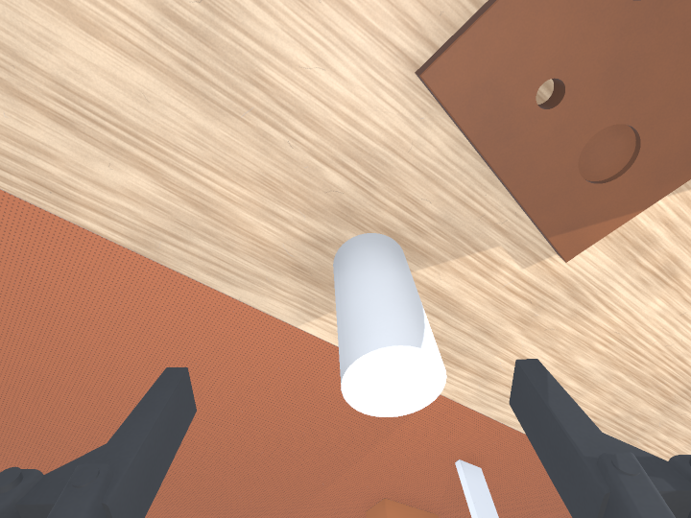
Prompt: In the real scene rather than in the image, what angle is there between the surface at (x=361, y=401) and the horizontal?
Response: approximately 0°

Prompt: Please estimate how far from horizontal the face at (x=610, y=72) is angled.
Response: approximately 0°

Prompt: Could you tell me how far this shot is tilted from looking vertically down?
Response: approximately 33°

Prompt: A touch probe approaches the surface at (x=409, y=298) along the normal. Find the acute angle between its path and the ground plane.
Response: approximately 0°

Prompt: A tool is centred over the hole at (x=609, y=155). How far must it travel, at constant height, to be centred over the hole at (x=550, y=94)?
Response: approximately 4.3 centimetres

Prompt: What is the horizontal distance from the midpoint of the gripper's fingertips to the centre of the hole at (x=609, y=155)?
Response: approximately 12.8 centimetres

